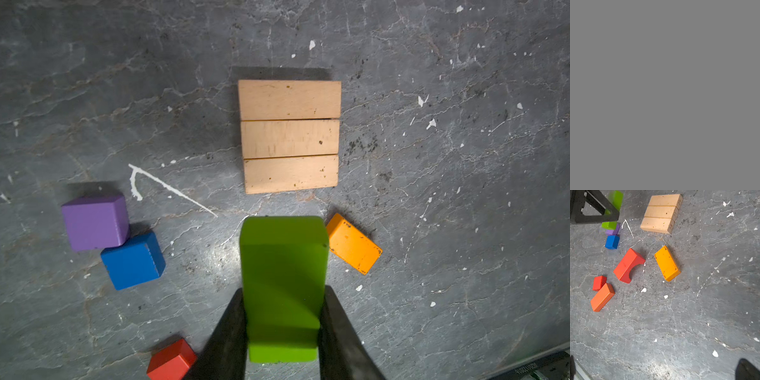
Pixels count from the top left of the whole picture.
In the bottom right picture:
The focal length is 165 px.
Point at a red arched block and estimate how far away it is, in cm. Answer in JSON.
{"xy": [629, 265], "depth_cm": 32.9}
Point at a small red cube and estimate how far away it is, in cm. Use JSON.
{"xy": [598, 282], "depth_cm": 38.8}
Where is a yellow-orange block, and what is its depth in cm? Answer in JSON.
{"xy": [667, 263], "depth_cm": 29.6}
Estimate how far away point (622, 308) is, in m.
0.346
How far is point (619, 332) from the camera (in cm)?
33.0
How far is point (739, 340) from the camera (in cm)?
21.7
